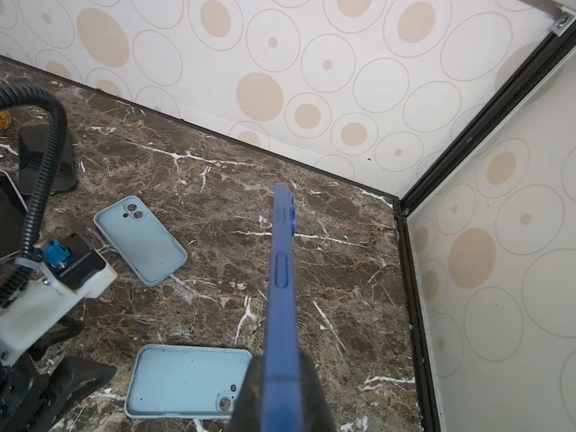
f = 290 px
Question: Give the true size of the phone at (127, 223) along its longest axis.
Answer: 15.3cm

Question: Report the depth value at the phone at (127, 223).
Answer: 46.3cm

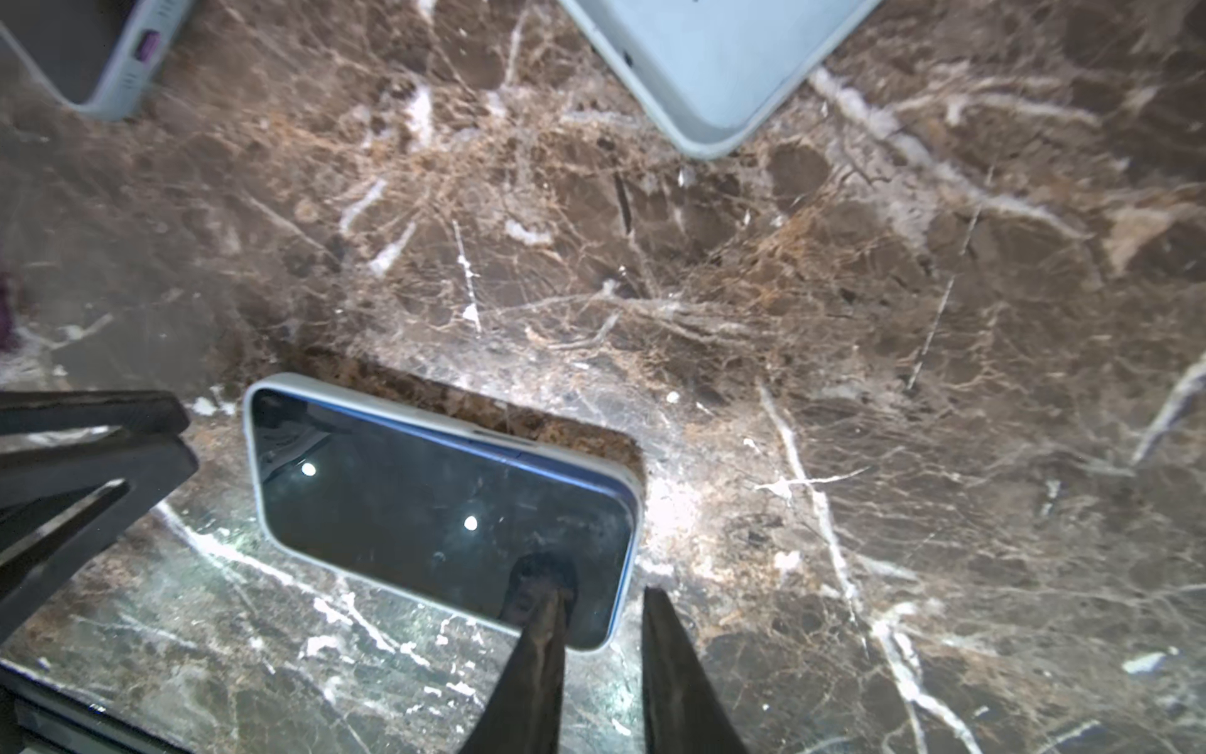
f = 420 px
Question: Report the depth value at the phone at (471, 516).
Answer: 15.2cm

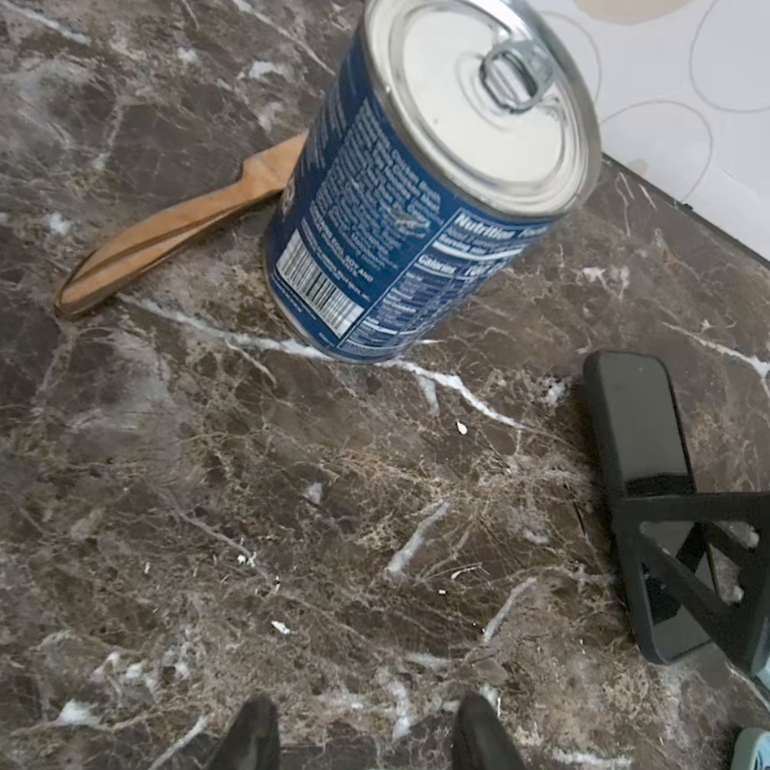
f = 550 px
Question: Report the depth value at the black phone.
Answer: 29.6cm

